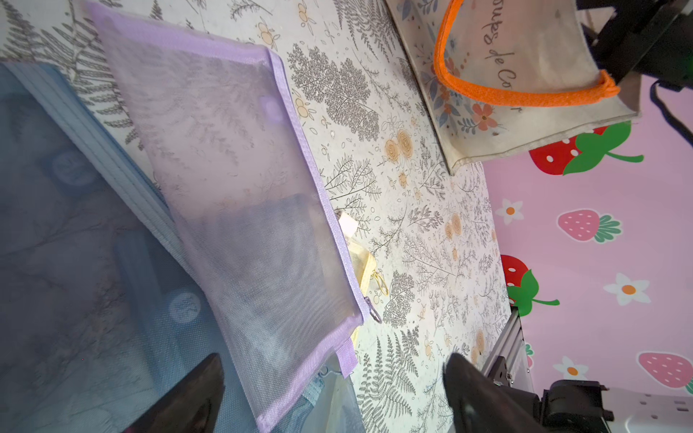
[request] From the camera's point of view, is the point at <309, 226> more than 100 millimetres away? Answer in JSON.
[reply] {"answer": true}
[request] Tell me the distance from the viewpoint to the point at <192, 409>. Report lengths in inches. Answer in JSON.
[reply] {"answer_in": 2.9}
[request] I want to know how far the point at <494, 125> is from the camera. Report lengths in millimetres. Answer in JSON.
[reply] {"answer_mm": 331}
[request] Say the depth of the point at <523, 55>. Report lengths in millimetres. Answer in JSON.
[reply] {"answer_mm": 255}
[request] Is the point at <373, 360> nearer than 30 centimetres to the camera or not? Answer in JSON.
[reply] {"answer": true}
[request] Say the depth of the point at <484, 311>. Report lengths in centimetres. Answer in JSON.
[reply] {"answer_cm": 45.9}
